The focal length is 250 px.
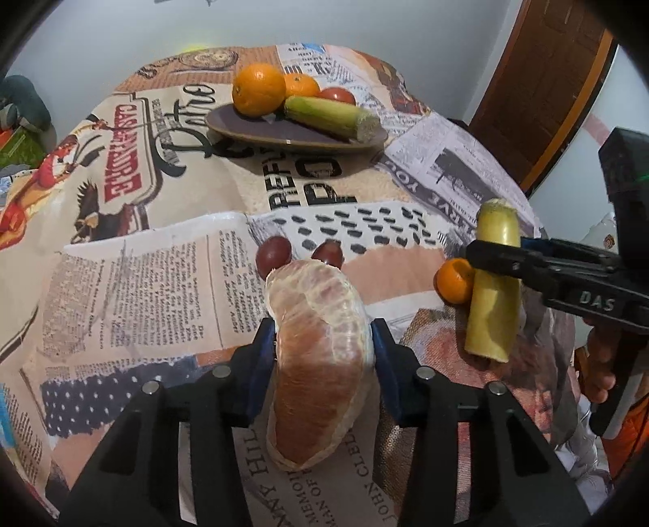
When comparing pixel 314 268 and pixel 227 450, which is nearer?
pixel 227 450

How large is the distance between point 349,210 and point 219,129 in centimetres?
12.8

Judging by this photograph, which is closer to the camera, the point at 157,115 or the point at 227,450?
the point at 227,450

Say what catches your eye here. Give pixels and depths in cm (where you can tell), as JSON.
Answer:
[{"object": "large peeled pomelo segment", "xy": [320, 357], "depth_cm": 9.3}, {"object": "purple plate", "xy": [264, 129], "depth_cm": 23.4}, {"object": "cane", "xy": [492, 283], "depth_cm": 13.3}, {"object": "wooden door", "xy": [547, 81]}]

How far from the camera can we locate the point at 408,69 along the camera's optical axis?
47.43 inches

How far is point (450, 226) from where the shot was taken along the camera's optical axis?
0.21 meters

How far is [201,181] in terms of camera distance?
0.571 feet

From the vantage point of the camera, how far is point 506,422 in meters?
0.05

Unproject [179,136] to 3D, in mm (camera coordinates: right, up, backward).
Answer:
(-150, 128, -201)

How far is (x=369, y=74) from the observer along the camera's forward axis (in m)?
0.36

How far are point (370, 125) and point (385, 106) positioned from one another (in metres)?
0.17

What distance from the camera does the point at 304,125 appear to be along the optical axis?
0.833 feet

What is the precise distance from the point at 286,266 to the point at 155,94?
0.40 m

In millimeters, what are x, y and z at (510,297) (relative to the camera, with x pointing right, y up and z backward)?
(119, -23, -126)

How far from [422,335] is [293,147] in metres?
0.16

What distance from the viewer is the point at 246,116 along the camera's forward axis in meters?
0.24

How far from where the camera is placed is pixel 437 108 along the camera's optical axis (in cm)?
156.9
